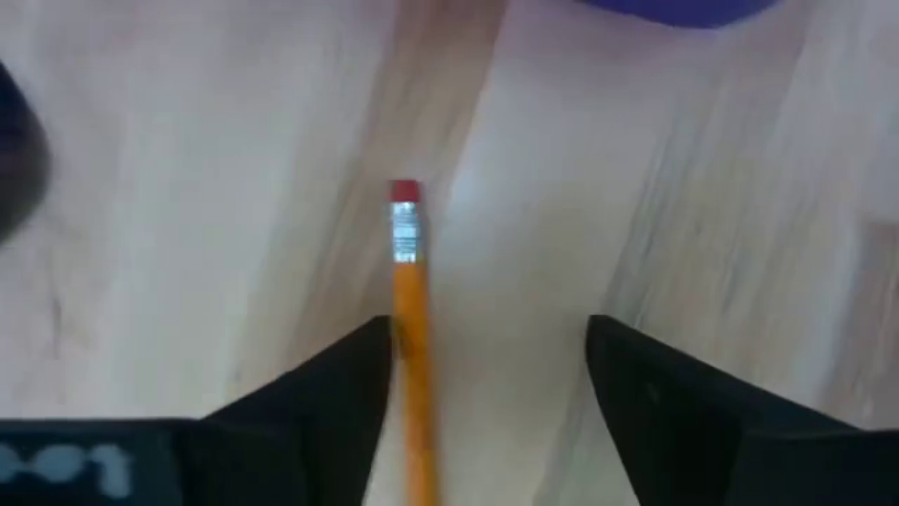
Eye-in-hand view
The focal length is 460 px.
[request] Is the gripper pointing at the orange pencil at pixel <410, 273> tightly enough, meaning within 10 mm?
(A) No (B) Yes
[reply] (A)
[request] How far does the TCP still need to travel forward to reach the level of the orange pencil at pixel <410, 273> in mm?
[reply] 6 mm
